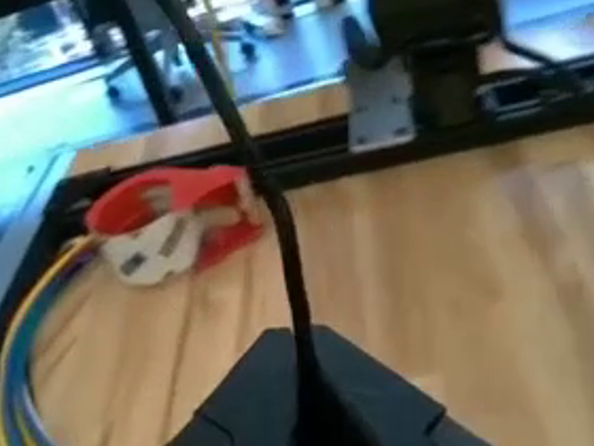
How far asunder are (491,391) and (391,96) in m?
0.32

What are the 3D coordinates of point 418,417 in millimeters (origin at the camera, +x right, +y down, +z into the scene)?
(13, 21, 73)

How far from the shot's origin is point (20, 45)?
3.43 meters

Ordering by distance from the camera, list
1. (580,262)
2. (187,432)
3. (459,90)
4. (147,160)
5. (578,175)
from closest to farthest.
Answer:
(187,432) < (580,262) < (578,175) < (459,90) < (147,160)

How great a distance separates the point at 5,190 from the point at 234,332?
2.57 meters

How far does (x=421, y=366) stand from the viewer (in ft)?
1.34

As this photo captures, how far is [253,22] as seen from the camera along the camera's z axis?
3.30 meters

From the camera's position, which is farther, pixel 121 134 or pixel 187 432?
pixel 121 134

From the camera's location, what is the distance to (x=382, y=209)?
54.1 centimetres

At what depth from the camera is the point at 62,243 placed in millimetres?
617

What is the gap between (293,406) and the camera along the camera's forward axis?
0.253 feet

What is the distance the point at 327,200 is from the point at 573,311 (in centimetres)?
21.6

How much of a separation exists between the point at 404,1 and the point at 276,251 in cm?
20.4

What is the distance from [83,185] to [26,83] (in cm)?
316.2

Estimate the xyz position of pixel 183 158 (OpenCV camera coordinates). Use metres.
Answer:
(-0.112, -0.063, 0.663)

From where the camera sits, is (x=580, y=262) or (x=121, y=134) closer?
(x=580, y=262)

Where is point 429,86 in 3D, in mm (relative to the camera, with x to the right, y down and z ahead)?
(101, -107, 558)

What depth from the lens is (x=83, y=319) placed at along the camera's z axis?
0.53 meters

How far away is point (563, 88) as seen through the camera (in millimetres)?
565

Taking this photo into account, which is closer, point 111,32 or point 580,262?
point 580,262

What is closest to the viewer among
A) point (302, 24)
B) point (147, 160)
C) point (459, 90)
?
point (459, 90)

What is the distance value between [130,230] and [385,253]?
0.21 m

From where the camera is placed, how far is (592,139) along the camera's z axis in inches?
21.23
